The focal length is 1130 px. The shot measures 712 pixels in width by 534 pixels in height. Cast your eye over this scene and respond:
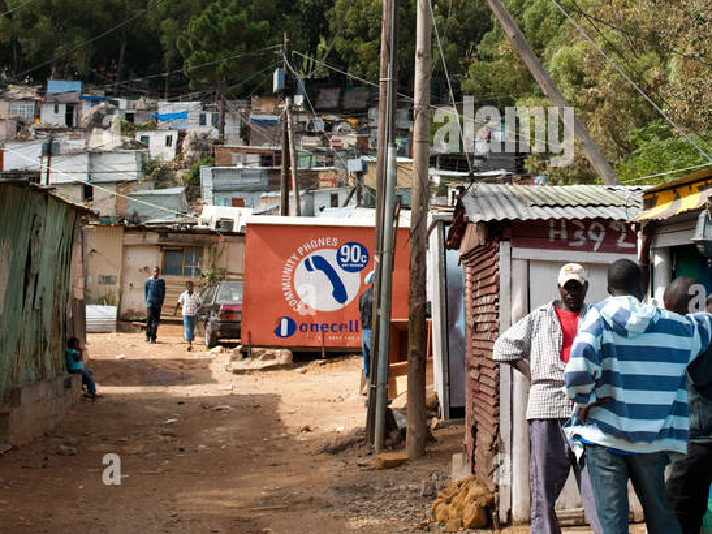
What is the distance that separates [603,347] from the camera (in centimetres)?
634

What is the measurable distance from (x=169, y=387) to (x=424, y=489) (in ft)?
34.9

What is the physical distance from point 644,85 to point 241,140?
36978 millimetres

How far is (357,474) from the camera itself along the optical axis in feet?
41.0

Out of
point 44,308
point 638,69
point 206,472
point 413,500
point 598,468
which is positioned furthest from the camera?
point 638,69

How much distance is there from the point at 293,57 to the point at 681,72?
4243 cm

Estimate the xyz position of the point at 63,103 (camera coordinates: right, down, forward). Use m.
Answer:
(-15.56, -8.86, 62.79)

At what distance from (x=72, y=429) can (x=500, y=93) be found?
3308 cm

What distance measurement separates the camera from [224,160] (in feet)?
174

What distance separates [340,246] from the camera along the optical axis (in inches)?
948

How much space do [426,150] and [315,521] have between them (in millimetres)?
4345

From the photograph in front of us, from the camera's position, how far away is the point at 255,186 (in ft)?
164

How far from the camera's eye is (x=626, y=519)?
636 centimetres

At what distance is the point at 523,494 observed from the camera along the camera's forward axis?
9683mm

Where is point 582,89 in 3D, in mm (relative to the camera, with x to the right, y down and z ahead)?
(6424, -5045, 31354)

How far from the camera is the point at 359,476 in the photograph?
40.7 ft

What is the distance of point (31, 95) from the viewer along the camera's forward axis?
203 ft

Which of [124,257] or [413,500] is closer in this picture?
[413,500]

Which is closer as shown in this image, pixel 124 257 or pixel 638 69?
pixel 638 69

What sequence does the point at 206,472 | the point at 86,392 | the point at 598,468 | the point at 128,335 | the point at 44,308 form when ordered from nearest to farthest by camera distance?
the point at 598,468 → the point at 206,472 → the point at 44,308 → the point at 86,392 → the point at 128,335

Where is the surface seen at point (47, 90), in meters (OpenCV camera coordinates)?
(-16.70, -9.74, 64.02)

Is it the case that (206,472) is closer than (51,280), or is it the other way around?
(206,472)

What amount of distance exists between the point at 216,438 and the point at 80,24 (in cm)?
5654
